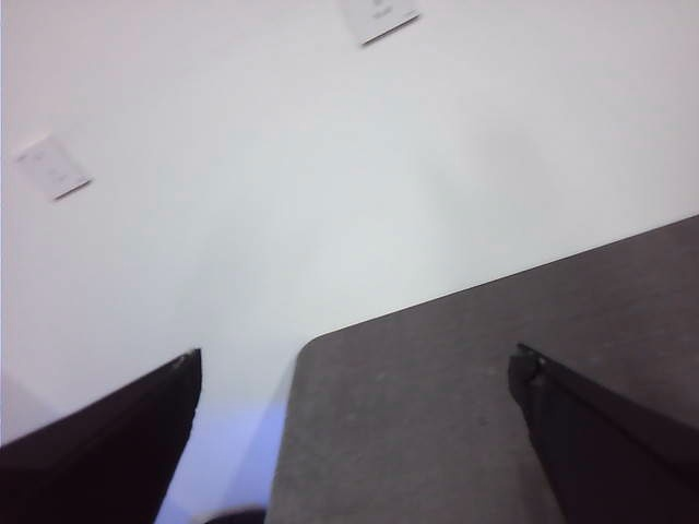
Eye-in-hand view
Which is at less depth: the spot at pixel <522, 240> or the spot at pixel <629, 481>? The spot at pixel <629, 481>.
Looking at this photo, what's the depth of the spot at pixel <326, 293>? Around 37.3 inches.
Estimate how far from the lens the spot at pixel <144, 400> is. Around 4.0 inches.
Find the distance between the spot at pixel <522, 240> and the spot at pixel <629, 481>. Around 32.1 inches.
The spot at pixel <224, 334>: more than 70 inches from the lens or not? Nope.
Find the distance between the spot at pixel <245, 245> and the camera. Around 35.1 inches.
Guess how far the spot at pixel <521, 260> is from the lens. Around 34.9 inches.
